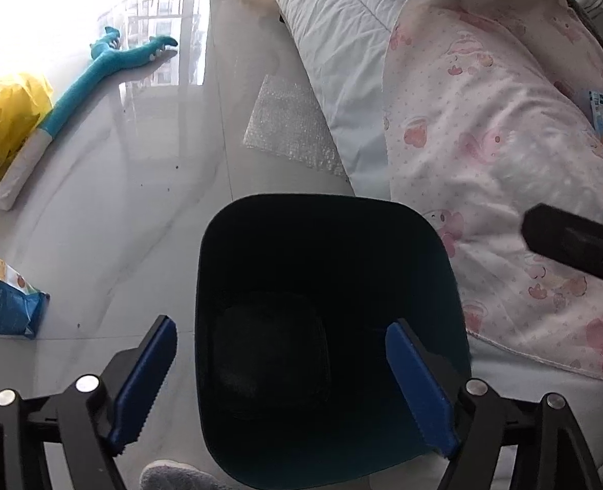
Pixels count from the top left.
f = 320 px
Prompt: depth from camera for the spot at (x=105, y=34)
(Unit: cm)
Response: Roughly 64.4 centimetres.

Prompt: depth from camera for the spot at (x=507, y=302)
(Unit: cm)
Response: Roughly 20.7 centimetres.

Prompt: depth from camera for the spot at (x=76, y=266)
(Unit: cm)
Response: Roughly 42.1 centimetres.

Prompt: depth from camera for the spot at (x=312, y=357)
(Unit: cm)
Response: Roughly 45.7 centimetres.

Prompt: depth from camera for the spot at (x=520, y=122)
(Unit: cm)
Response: Roughly 20.0 centimetres.

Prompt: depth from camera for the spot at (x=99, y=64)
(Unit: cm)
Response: Roughly 56.0 centimetres.

